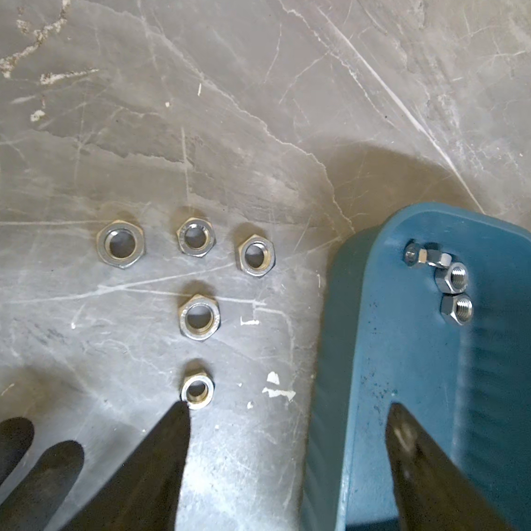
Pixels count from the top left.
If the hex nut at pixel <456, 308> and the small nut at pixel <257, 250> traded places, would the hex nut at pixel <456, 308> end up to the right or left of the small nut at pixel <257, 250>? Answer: left
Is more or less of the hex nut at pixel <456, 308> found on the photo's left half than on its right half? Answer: less
